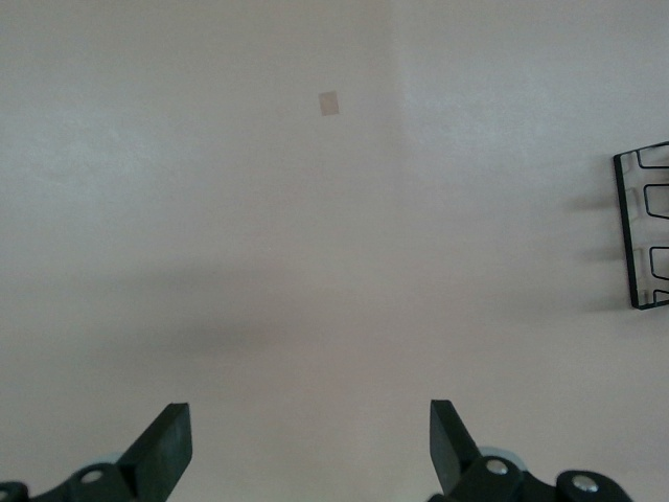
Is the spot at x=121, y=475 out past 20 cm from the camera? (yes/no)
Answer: no
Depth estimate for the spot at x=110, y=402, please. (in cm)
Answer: 61.1 cm
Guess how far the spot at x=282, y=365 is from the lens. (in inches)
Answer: 23.7 in
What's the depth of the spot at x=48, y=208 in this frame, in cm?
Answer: 56.5 cm
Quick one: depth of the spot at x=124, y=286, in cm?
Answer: 58.3 cm
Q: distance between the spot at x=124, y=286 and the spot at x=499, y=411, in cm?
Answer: 58.7 cm
